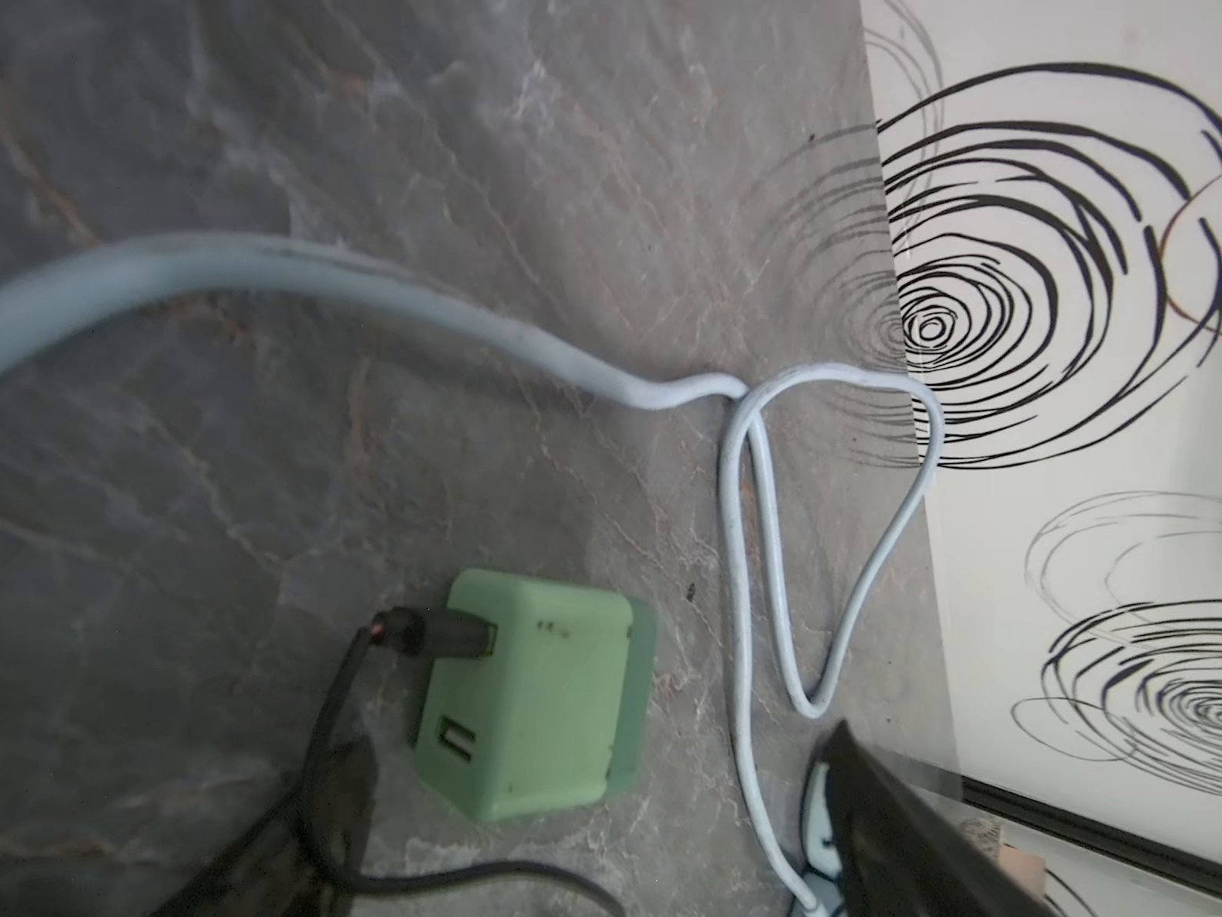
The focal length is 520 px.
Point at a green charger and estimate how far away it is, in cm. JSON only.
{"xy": [533, 714], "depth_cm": 10.1}
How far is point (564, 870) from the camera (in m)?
0.143
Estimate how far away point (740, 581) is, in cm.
20.8
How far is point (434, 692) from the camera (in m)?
0.105
